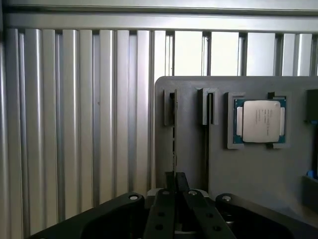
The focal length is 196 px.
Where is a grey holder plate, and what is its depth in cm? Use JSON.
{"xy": [194, 149], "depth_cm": 21.0}
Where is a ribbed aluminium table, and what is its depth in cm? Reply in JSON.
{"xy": [74, 124], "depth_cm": 21.5}
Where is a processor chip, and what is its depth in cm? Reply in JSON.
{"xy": [258, 121], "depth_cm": 19.5}
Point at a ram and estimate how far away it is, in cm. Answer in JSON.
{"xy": [173, 134], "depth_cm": 20.9}
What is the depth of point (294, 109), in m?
0.21
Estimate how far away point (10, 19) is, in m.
0.21
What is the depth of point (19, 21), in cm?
20.8
